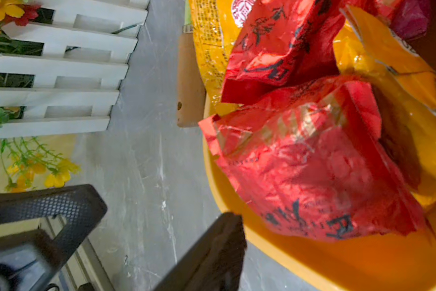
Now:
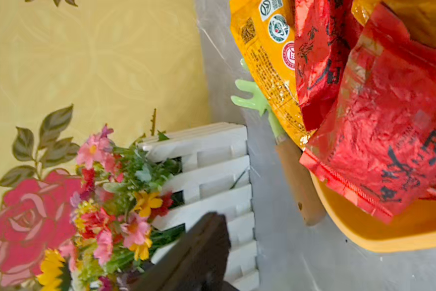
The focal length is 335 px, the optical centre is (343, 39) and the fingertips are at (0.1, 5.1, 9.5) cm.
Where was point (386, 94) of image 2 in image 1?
[322, 159]
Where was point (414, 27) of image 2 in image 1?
[387, 115]
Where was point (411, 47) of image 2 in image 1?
[372, 146]
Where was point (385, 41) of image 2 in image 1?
[351, 115]
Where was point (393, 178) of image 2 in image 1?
[285, 218]
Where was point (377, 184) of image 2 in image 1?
[266, 209]
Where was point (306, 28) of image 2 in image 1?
[274, 2]
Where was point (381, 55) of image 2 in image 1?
[339, 129]
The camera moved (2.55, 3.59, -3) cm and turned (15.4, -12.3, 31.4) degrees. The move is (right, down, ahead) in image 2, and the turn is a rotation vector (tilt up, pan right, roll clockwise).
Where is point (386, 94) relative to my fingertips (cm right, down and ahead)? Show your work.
Match in image 1: (322, 159)
Lens distortion: small
Corrected for the turn = (322, 159) rotated by (-15.4, 12.3, -31.4) degrees = (499, 247)
Parallax in y = 247 − 94 = 153 px
Pixels from centre = 247 − 39 = 208 px
Depth = (focal length × move down − pixels from centre × move ahead) / parallax = (335 × 3.59 − 208 × (-3)) / 153 = (1202.65 − (-624)) / 153 = 1826.65 / 153 = 11.9 cm
Right of the camera ≈ 1.5 cm
Down from the camera ≈ 1.8 cm
Offset = (right, down, depth) − fingertips = (1.5, 1.8, 11.9) − (0.1, 5.1, 9.5) = (1.4, -3.3, 2.4) cm
Would closing now pinch that exact spot? no
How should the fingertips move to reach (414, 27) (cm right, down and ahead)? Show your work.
Match in image 1: (387, 115)
Lens distortion: small
Corrected for the turn = (387, 115) rotated by (-15.4, 12.3, -31.4) degrees = (535, 160)
Parallax in y = 160 − 27 = 133 px
Pixels from centre = 160 − 39 = 121 px
Depth = (focal length × move down − pixels from centre × move ahead) / parallax = (335 × 3.59 − 121 × (-3)) / 133 = (1202.65 − (-363)) / 133 = 1565.65 / 133 = 11.8 cm
Right of the camera = (x − centre x) × depth / focal length = (414 − 343) × 11.8 / 335 = 2.5 cm
Down from the camera = (y − centre y) × depth / focal length = (27 − 39) × 11.8 / 335 = -0.4 cm
Offset = (right, down, depth) − fingertips = (2.5, -0.4, 11.8) − (0.1, 5.1, 9.5) = (2.4, -5.5, 2.3) cm
Would closing now pinch that exact spot? no
